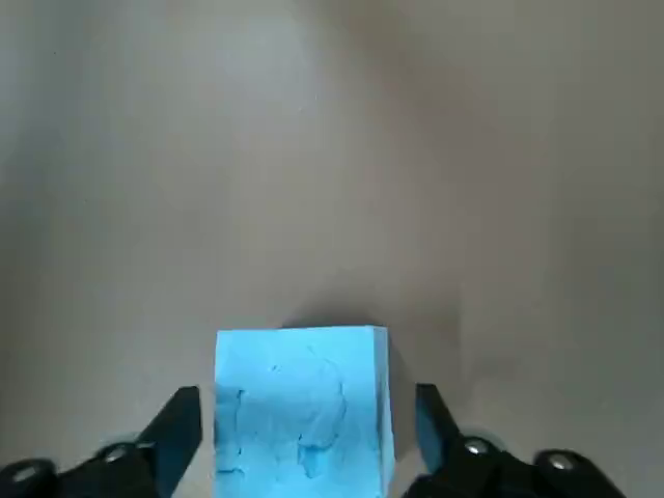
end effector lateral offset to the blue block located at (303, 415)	Left by 1mm.
